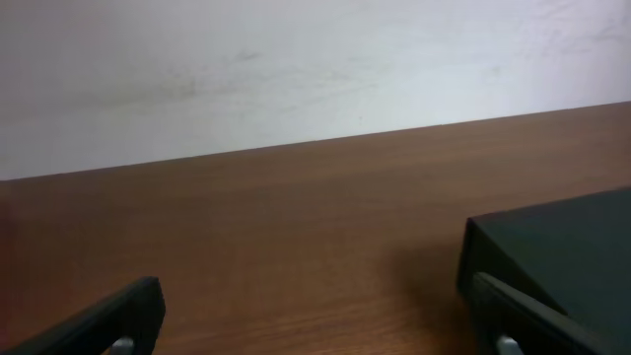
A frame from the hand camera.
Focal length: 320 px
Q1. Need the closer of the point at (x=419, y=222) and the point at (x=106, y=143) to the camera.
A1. the point at (x=419, y=222)

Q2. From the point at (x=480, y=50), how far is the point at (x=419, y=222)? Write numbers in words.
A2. thirty-nine centimetres

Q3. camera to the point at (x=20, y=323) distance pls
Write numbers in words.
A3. thirty-one centimetres

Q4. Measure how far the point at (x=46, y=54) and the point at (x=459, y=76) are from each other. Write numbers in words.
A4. seventy-two centimetres

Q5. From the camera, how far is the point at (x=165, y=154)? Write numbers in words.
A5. sixty-two centimetres

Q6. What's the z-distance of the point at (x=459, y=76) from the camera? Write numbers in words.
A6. sixty-one centimetres

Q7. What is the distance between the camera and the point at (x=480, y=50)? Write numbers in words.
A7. fifty-nine centimetres

